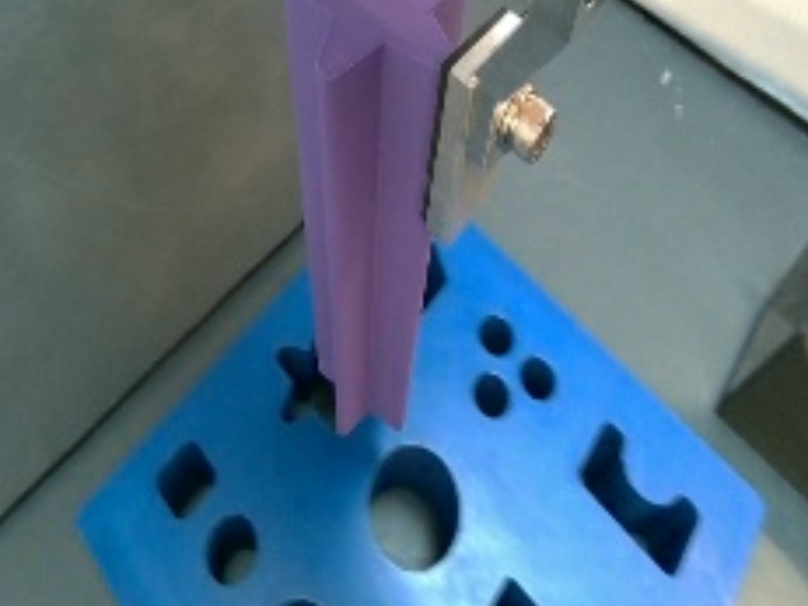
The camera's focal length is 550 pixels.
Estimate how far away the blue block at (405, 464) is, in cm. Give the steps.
Actual span: about 28.4 cm
Opposite edges: (127, 464), (722, 464)
Span in pixels = 722 - 127 = 595 px
Depth = focal length * actual span / span in pixels = 550 * 28.4 / 595 = 26.3 cm
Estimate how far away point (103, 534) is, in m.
0.238
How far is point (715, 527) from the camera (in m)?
0.251
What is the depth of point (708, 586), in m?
0.240
